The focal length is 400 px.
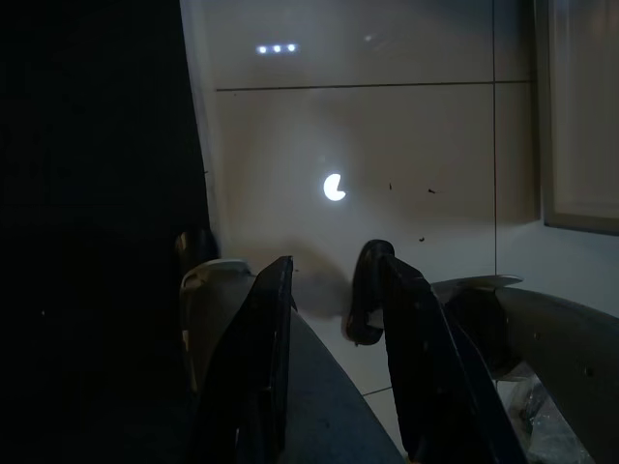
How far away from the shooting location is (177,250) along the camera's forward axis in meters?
0.619

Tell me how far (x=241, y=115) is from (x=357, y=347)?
0.484 metres

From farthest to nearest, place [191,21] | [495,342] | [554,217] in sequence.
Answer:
[554,217] > [191,21] > [495,342]

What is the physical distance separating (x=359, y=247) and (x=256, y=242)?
19.6 cm

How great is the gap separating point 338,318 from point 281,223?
0.213 m

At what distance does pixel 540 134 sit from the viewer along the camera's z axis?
0.818m

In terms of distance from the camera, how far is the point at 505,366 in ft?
1.161

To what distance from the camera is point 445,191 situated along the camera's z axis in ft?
2.610

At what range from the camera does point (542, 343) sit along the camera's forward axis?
0.366 meters

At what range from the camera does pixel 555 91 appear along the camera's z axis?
75.8 centimetres

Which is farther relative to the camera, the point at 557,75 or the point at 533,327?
the point at 557,75

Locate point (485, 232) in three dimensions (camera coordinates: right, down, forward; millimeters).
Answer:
(367, 7, 841)

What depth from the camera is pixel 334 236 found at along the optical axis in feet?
2.356

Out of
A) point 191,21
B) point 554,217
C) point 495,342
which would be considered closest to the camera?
point 495,342

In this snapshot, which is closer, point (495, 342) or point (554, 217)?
point (495, 342)

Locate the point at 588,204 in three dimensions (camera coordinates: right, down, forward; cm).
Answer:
(54.5, -4.9, 77.4)

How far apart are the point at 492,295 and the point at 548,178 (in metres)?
0.529

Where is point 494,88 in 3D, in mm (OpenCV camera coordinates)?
(365, -285, 789)

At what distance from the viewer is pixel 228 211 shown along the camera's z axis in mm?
658

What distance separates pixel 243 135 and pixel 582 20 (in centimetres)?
62.6

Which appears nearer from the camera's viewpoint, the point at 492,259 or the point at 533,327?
the point at 533,327

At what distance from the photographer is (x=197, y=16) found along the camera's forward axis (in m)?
0.598

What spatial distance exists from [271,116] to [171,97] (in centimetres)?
15.8
